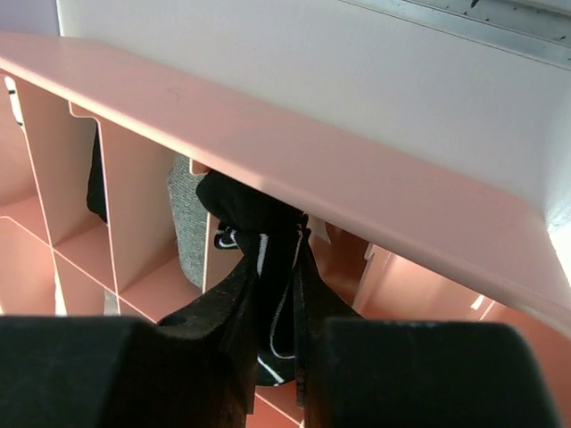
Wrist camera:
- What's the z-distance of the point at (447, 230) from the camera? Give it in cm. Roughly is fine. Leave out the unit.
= 9
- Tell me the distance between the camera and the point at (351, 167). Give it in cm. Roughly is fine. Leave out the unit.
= 11
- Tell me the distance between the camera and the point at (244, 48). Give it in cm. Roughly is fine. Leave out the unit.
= 17
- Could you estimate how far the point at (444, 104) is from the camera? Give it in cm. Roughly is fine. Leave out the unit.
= 14
